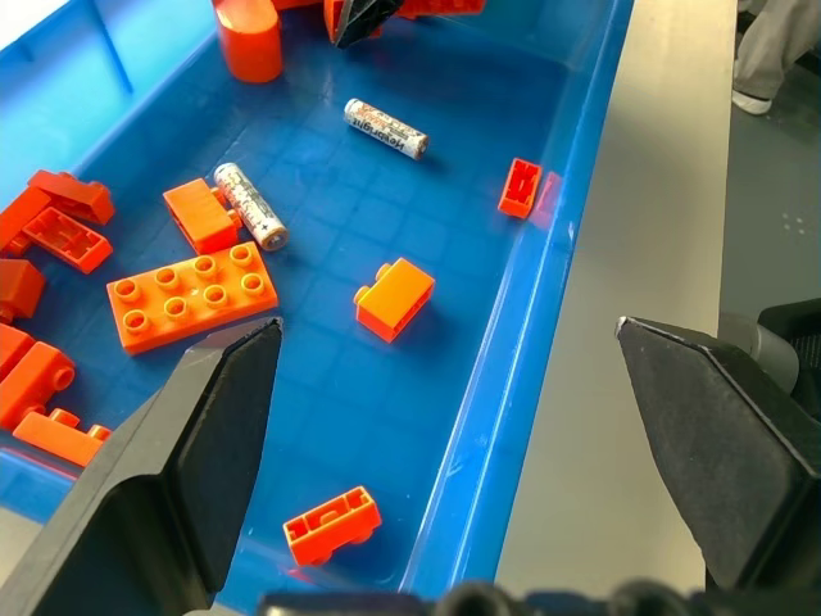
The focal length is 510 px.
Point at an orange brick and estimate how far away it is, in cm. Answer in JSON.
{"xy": [167, 304], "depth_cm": 18.8}
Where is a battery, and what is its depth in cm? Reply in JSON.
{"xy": [363, 116], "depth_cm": 25.3}
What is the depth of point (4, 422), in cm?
15.8
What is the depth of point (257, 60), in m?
0.256
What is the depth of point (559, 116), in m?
0.284
